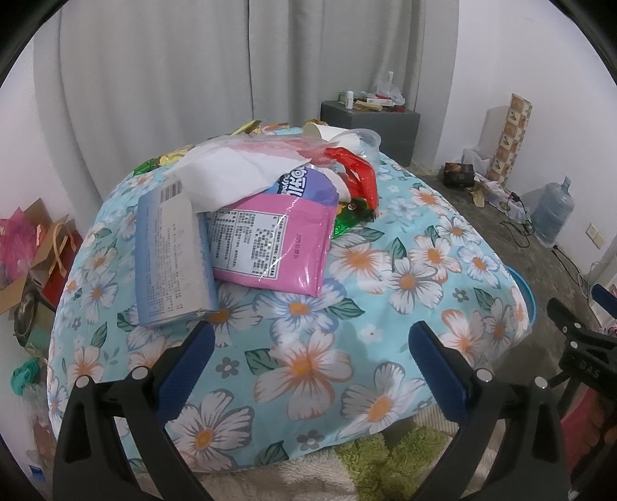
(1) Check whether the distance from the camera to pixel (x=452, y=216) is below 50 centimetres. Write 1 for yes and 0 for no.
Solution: 1
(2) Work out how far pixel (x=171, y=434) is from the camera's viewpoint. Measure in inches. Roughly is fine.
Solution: 4 inches or so.
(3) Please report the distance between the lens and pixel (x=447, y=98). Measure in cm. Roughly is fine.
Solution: Around 104 centimetres.
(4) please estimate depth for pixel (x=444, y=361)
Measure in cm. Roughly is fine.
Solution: Estimated at 7 centimetres.
